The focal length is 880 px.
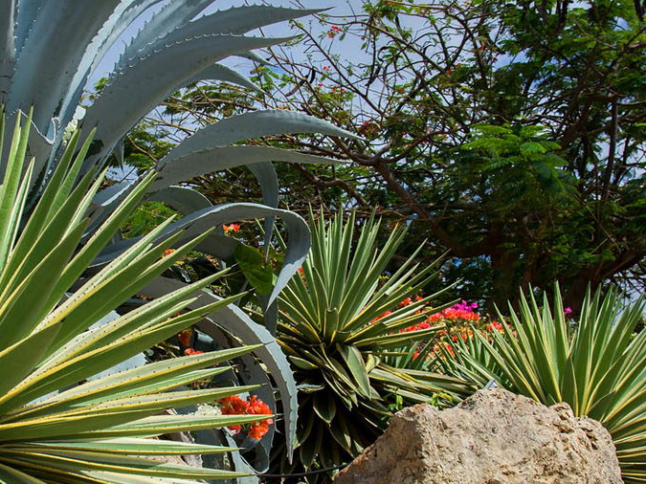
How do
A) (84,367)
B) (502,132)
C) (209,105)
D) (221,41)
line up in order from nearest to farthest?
(84,367) → (221,41) → (502,132) → (209,105)

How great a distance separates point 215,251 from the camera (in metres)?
2.89

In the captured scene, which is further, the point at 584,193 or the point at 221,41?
the point at 584,193

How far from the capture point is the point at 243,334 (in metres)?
2.44

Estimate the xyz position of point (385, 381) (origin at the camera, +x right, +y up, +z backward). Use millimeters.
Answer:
(258, -594, -3811)

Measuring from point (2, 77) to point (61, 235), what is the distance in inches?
36.1

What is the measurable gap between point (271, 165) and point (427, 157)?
6.64 metres

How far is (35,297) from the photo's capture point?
1531mm

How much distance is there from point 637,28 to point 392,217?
302 centimetres

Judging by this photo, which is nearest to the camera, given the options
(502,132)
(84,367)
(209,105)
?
(84,367)

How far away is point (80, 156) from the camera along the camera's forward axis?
5.89ft

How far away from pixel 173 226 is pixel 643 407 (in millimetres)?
2109

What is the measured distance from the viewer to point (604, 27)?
9.63 metres

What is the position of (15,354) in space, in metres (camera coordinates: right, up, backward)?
(-0.50, -0.18, -1.38)

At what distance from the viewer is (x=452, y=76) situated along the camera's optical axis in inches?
385

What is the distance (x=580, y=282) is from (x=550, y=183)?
122 inches

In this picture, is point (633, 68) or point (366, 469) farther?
point (633, 68)

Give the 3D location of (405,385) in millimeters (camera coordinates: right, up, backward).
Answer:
(339, -602, -3769)

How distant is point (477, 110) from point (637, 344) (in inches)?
238

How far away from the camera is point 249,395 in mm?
2887

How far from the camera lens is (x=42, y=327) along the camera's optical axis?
1.47 meters

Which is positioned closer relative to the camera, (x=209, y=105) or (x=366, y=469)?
(x=366, y=469)

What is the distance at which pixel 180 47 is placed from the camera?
2.40 meters
